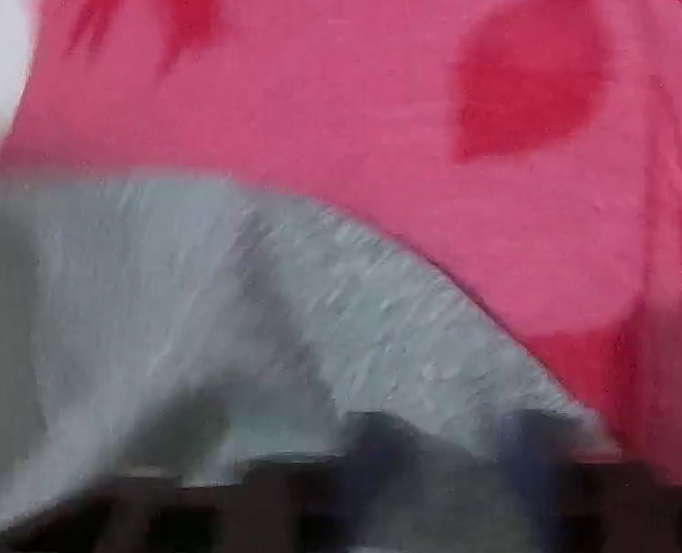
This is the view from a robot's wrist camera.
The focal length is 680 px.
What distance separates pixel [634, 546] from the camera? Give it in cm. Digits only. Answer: 6.8
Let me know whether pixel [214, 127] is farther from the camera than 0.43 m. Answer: no
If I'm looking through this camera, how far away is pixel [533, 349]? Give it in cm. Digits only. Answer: 16.6
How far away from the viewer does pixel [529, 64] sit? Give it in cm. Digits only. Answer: 17.2
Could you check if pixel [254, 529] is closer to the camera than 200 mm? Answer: yes
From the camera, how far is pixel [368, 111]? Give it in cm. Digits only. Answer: 19.2
